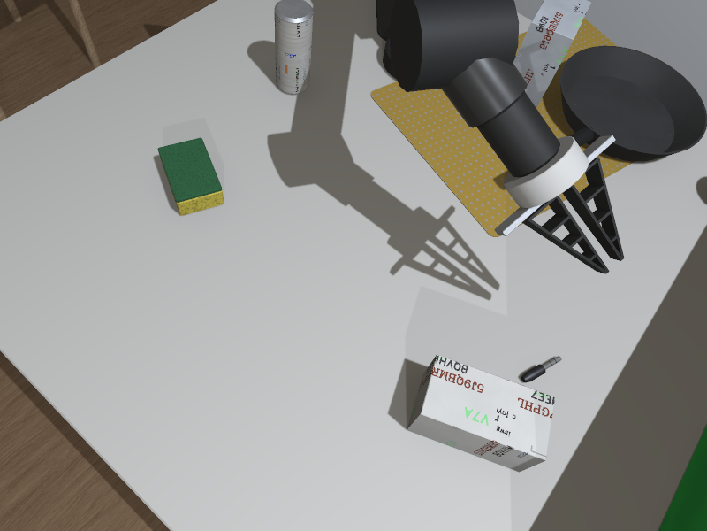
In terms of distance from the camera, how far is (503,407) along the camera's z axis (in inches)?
21.98

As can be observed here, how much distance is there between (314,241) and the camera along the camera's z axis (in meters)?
0.718

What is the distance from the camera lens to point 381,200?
30.05 inches

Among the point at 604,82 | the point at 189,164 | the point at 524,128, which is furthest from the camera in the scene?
the point at 604,82

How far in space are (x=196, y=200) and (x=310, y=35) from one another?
0.951 feet

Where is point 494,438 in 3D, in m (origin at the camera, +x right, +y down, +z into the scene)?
(0.141, 0.173, 0.542)

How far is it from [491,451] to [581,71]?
26.72 inches

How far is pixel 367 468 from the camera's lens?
58.3cm

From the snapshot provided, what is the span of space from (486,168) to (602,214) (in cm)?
32.5

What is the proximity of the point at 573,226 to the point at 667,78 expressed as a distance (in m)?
0.597

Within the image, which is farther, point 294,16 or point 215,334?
point 294,16

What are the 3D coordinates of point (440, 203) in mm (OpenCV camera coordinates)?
(124, -88, 772)

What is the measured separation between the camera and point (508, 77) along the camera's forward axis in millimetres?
444

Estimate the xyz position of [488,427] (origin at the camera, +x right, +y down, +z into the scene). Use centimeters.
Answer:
(13.6, 16.4, 54.6)

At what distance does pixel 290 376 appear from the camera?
0.624 meters

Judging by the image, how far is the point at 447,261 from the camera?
2.379 feet

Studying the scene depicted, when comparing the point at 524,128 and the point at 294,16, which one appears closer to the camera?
the point at 524,128

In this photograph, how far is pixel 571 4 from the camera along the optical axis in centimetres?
74.9

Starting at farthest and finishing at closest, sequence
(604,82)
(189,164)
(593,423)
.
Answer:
(604,82)
(189,164)
(593,423)

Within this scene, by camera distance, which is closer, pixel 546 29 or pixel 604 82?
pixel 546 29

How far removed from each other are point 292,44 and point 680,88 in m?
0.648

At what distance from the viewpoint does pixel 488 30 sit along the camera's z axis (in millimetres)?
426

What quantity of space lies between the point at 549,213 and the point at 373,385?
0.372m
